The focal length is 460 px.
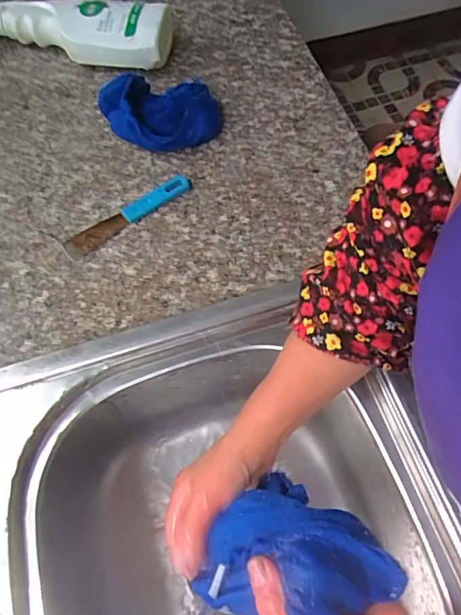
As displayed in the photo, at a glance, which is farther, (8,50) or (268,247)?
(8,50)

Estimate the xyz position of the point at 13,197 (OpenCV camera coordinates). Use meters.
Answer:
(-0.207, -0.105, 0.457)

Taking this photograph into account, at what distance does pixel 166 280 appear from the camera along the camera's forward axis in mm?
425

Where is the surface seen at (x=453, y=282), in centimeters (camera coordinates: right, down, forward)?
(9.4, -1.1, 18.9)

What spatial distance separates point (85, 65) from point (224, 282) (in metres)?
0.294

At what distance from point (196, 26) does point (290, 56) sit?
11.3cm

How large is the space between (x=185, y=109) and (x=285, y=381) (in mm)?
287

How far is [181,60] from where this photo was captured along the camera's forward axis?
0.526m

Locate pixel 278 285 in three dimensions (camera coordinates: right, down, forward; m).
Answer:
(0.044, -0.020, 0.420)

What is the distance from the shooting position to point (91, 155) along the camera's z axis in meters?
0.478

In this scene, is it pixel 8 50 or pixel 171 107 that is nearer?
pixel 171 107

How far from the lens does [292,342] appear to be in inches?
13.85

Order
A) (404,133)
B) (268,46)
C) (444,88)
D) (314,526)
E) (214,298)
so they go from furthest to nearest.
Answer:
(444,88) > (268,46) > (214,298) > (314,526) > (404,133)

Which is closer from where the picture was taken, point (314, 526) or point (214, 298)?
point (314, 526)

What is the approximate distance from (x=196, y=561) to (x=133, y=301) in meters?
0.216

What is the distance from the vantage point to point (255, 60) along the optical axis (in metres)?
0.530

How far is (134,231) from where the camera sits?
44.6cm

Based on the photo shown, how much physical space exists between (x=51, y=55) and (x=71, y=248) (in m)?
0.240

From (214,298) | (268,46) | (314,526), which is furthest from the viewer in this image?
(268,46)

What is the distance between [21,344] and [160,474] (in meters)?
0.202

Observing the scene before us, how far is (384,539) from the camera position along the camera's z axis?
40.6 cm

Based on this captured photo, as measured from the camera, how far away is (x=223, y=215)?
1.489ft

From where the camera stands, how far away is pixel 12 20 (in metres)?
0.496
